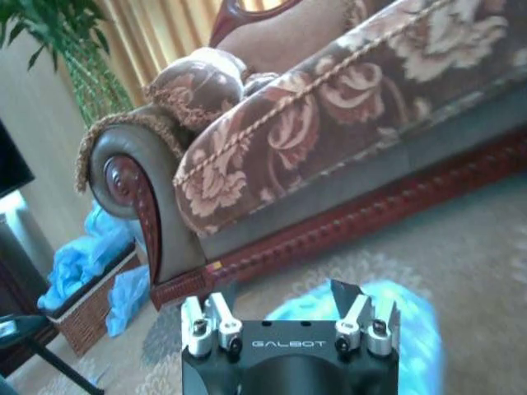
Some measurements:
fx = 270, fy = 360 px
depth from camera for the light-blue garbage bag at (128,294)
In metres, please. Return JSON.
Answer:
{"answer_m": 1.299}
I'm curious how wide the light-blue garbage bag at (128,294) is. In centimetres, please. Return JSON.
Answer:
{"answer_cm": 15.9}
